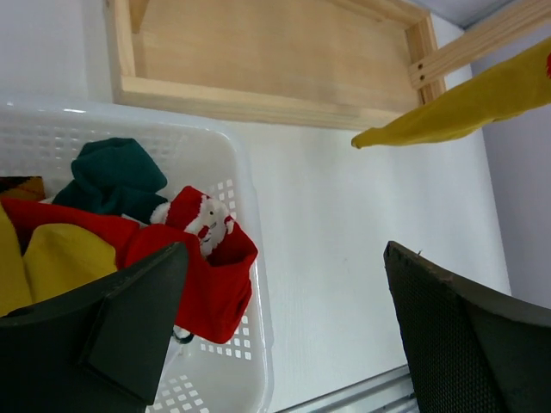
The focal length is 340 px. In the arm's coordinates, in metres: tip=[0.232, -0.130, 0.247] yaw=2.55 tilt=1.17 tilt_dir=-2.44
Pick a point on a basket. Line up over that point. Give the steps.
Basket: at (211, 378)
Going straight down, the gripper lands at: (159, 268)
Error right in the image ≈ 0.046 m
Error up in the image ≈ -0.103 m
Image right, in the arm's axes = (cos(yaw), sin(yaw)) = (cos(2.55), sin(2.55)) = (-0.830, 0.558)
Image up, in the arm's axes = (-sin(yaw), cos(yaw)) = (-0.558, -0.830)
Move = error right × image right + error up × image up = 0.046 × (-0.830, 0.558) + (-0.103) × (-0.558, -0.830) = (0.019, 0.111) m
New position = tip + move = (0.232, -0.130) + (0.019, 0.111) = (0.251, -0.019) m
Distance to move = √(0.019² + 0.111²) = 0.113 m
Lined up before moving (within 0.02 m)? 0.113 ≥ 0.02, so no
